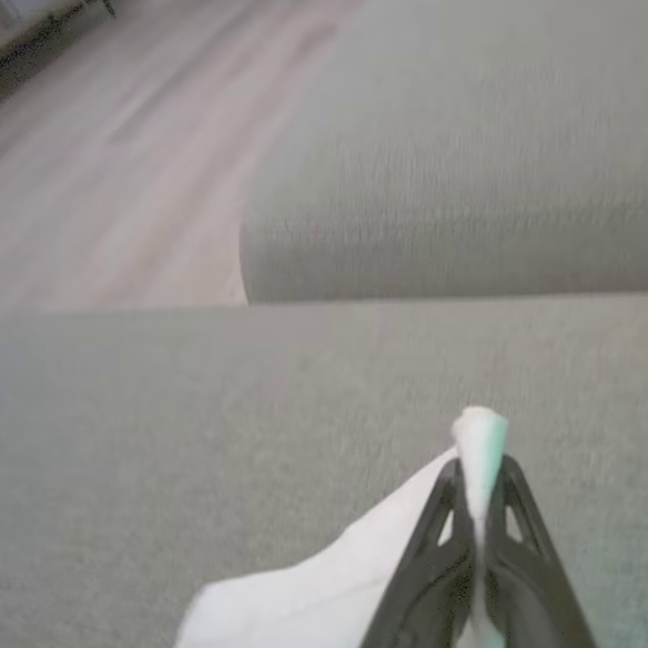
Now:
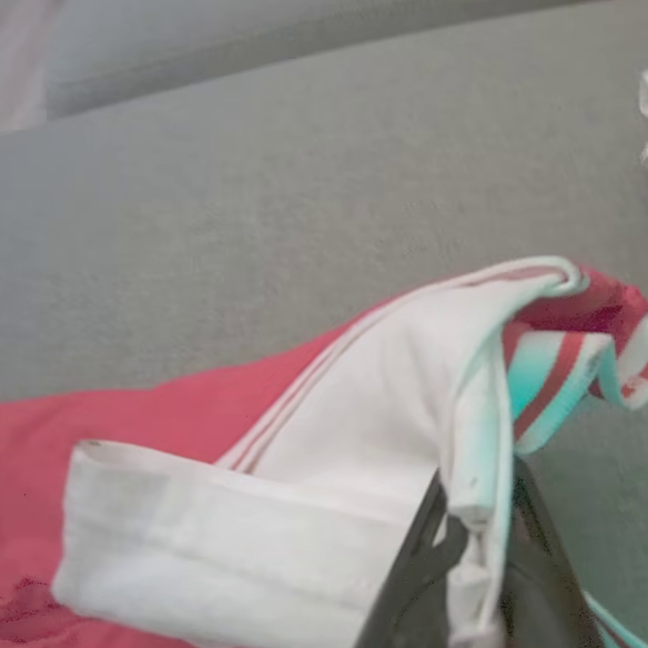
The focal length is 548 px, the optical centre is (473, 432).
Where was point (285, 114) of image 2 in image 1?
[597, 534]
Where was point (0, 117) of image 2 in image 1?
[224, 164]
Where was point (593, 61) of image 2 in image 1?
out of view
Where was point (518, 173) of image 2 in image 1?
out of view
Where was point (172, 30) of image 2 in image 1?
[410, 184]
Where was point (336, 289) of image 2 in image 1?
out of view
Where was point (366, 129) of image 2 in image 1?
out of view
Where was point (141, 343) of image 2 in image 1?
out of view
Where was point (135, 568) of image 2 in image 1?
out of view
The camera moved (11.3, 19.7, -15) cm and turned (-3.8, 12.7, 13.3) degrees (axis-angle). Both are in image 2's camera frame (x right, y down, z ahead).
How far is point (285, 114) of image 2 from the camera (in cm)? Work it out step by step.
In image 1: (597, 534)
Lens distortion: small
Corrected for the turn = (597, 534) rotated by (3.8, -12.7, -13.3) degrees = (489, 478)
Disparity in y = 478 − 114 = 364 px
Pixels from centre = 478 − 432 = 46 px
Depth = (focal length × move down − pixels from centre × move ahead) ÷ disparity = (548 × 19.7 − 46 × (-15)) ÷ 364 = (10795.6 − (-690)) ÷ 364 = 11485.6 ÷ 364 = 31.6 cm
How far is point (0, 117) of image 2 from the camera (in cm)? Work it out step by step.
In image 1: (224, 164)
Lens distortion: too large to triangulate
Estimated depth ≈ 114.6 cm
